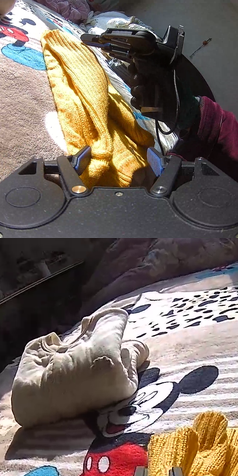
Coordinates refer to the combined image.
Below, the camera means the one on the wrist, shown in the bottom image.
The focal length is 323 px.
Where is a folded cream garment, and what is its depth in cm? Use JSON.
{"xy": [76, 374], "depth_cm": 42.8}
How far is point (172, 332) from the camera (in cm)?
64.2
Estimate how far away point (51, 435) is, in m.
0.43
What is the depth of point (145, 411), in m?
0.40
